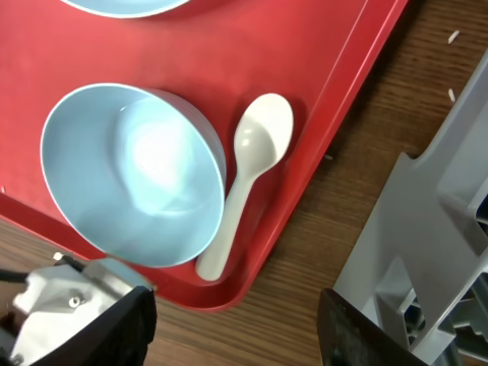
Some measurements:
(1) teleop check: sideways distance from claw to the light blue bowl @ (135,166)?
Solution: 0.071 m left
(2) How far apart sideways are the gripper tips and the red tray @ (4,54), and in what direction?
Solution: 0.163 m left
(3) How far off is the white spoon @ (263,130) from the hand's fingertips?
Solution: 0.122 m
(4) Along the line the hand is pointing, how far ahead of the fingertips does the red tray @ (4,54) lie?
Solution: 0.175 m
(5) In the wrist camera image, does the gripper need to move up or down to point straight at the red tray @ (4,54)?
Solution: up
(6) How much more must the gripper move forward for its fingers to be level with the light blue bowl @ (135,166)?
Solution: 0.149 m
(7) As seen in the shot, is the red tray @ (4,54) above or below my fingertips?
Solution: above
